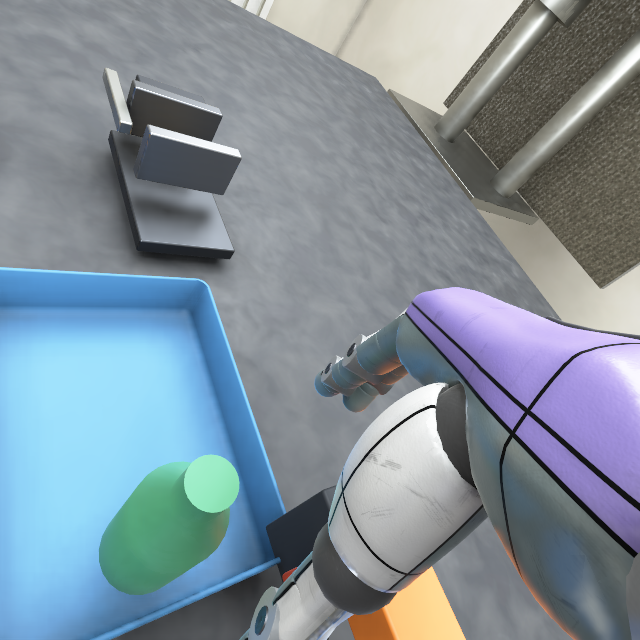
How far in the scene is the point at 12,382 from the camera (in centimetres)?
27.7

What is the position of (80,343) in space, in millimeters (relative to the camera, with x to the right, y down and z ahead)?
(-175, 17, 316)

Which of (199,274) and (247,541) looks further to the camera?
(199,274)

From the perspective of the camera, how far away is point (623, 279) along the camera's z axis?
1524 millimetres

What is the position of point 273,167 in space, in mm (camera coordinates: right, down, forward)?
(-69, -226, 639)

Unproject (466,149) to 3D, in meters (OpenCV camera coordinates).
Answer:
(0.486, -0.566, 1.434)

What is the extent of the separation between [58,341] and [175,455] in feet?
0.383

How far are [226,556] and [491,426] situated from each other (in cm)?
26.8

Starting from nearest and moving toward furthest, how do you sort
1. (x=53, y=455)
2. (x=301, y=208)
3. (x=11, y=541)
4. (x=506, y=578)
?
(x=11, y=541) < (x=53, y=455) < (x=506, y=578) < (x=301, y=208)

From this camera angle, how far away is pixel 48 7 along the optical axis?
571 millimetres

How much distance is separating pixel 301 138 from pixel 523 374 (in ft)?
2.490

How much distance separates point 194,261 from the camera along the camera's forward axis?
0.436m

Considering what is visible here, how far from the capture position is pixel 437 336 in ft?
0.351

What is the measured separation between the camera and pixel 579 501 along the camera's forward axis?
0.054 meters

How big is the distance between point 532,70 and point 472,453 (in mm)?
1677

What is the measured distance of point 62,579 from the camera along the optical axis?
23.3cm

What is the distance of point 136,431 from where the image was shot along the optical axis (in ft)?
0.984

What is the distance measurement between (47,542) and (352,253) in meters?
0.476

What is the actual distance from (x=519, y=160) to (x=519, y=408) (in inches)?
55.11

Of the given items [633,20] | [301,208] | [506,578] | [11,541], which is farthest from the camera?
[633,20]

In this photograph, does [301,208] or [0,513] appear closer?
[0,513]

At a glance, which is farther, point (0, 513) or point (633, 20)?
point (633, 20)

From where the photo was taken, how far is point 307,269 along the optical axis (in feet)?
1.746
